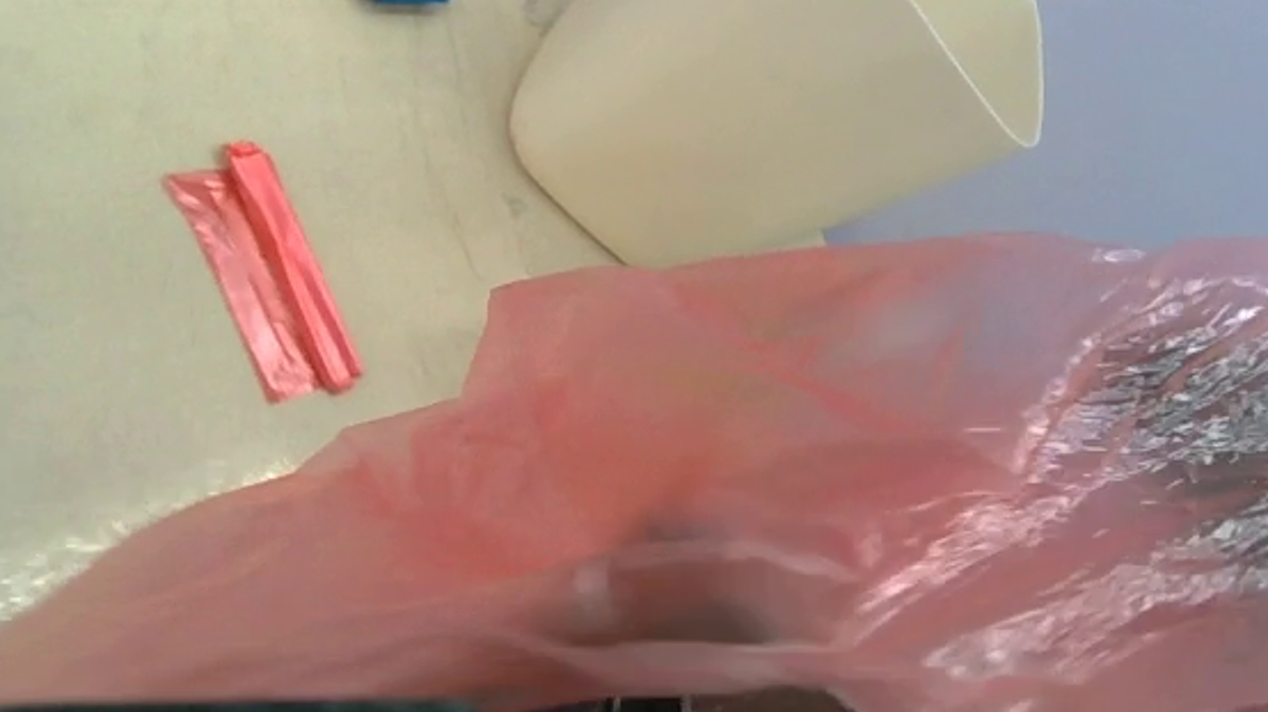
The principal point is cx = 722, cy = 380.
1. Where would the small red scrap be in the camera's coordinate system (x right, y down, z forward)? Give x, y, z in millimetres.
(-229, -80, 418)
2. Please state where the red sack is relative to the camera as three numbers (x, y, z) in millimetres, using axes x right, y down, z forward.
(65, 8, 115)
